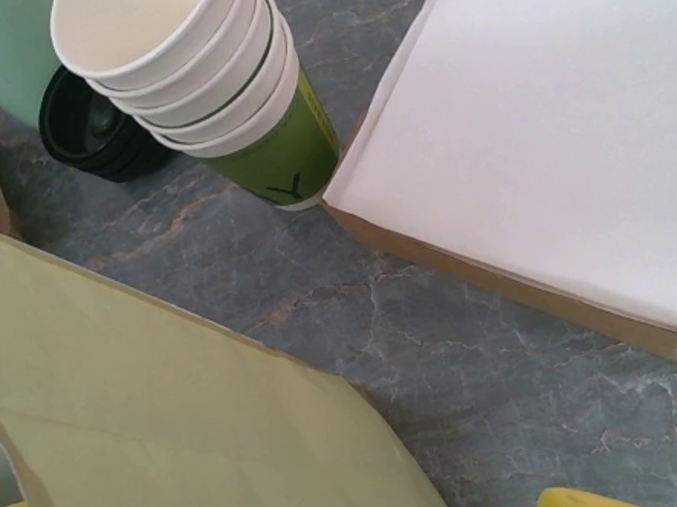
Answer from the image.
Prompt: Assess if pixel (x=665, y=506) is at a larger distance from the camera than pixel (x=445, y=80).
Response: nope

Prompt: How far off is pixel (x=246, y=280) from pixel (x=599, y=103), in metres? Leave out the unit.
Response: 0.23

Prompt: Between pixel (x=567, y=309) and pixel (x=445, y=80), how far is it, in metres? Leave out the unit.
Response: 0.14

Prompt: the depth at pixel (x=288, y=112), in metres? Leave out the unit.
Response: 0.30

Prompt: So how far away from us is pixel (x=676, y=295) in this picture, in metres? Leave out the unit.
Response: 0.25

